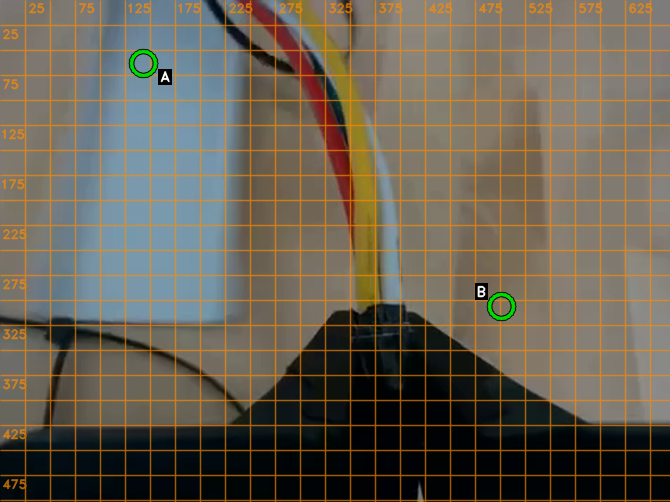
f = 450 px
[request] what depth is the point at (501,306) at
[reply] ~177 millimeters.
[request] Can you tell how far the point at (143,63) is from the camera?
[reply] ~169 millimeters.
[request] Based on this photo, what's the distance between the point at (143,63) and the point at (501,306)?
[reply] ~166 millimeters.
